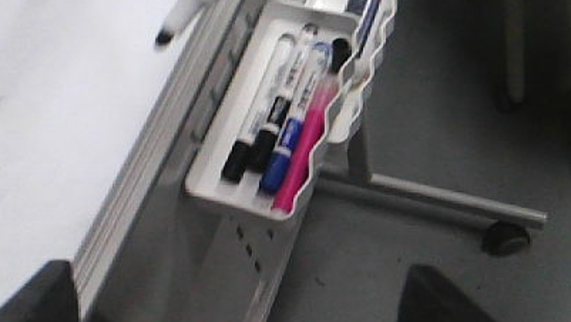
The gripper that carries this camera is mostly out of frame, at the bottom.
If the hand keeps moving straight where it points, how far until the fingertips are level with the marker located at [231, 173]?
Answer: Roughly 38.3 centimetres
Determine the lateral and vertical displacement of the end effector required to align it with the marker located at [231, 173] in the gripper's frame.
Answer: 0.1 centimetres to the right, 15.6 centimetres down
